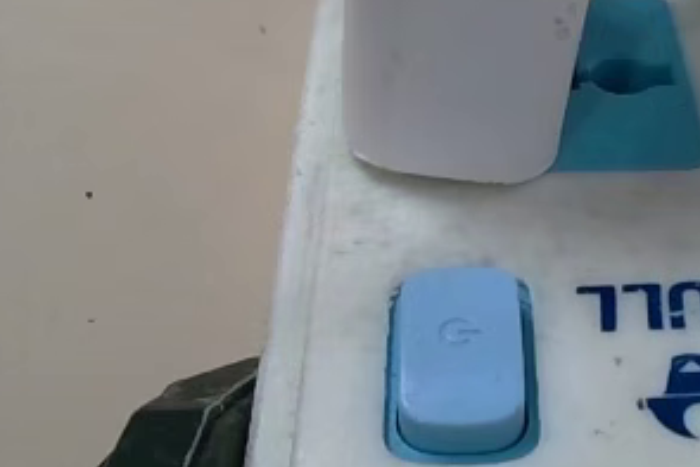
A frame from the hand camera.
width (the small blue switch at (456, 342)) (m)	0.011
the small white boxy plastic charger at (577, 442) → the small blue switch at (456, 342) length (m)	0.013
